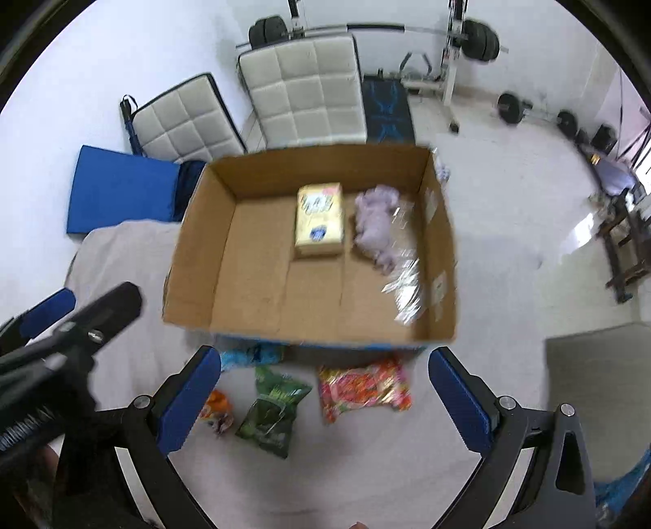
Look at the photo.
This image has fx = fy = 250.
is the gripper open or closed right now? it's open
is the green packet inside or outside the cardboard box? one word outside
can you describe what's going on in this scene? an open cardboard box sits on a surface covered with a pale grey cloth, with a small yellow pack, a lilac item and some clear plastic inside. a few colourful packets lie in front of it, near the dark gripper with blue pads. behind it are white quilted chairs and some barbells and weights on a pale shiny floor.
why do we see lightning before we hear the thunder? light travels much faster than sound, so the flash reaches us first.
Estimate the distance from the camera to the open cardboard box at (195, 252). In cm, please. Approx. 32.8 centimetres.
